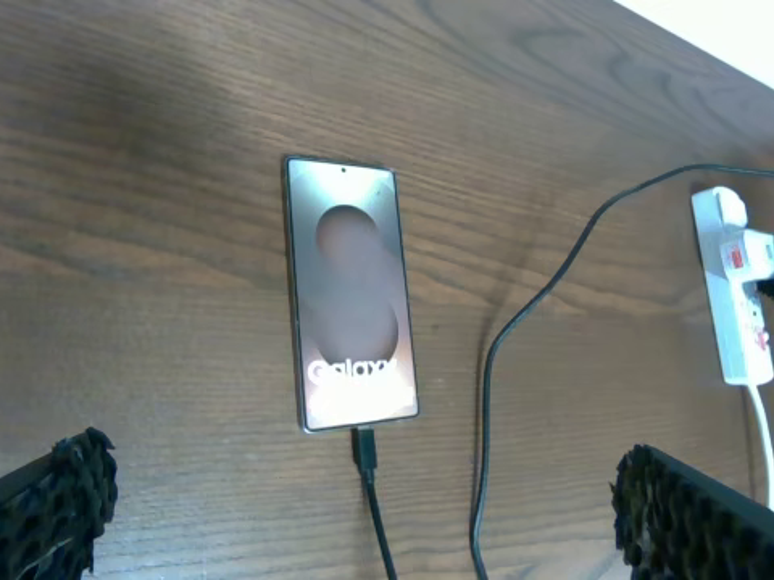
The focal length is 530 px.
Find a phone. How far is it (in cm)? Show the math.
Pixel: (345, 248)
Edges: (335, 162), (360, 425)
Size in the image = sqrt((360 - 335)**2 + (425 - 162)**2) = 264 px
Actual size ~ 16.3 cm
Depth = focal length * actual size / size in the image = 530 * 16.3 / 264 = 32.7 cm
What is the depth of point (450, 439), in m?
0.34
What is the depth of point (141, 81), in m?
0.29
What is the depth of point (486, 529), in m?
0.34
